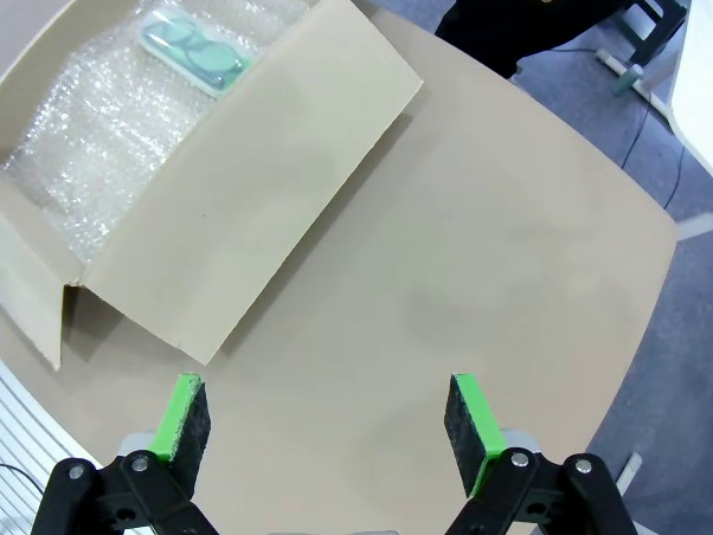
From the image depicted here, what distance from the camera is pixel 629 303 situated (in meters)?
0.41

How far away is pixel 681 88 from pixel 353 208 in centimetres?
56.5

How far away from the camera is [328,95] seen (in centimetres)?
35.6

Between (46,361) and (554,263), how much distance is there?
0.55m

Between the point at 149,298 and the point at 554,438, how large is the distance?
407mm

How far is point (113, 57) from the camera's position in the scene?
407mm

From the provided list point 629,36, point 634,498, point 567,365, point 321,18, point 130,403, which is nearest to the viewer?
point 321,18

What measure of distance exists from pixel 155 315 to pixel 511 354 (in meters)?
0.33

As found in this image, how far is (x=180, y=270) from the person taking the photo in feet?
1.06

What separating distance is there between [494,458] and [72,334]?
16.98 inches

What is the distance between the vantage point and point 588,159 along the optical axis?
43.8 cm

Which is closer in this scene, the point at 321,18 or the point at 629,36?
the point at 321,18

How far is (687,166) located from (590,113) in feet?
1.86

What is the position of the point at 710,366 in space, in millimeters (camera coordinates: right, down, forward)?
(1504, 413, 1339)

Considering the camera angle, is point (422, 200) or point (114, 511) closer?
point (114, 511)

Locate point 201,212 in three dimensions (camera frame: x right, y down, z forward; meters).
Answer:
(-0.123, -0.044, 0.324)

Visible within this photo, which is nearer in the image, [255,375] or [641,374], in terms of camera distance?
[255,375]

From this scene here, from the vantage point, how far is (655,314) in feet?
4.44

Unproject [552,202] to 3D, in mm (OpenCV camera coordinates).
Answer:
(211, -70, 425)

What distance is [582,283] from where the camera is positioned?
1.357 ft

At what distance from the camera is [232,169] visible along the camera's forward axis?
33.0 centimetres

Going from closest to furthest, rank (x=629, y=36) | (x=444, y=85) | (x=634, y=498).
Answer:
(x=444, y=85)
(x=634, y=498)
(x=629, y=36)

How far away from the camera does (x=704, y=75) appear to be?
50.4cm
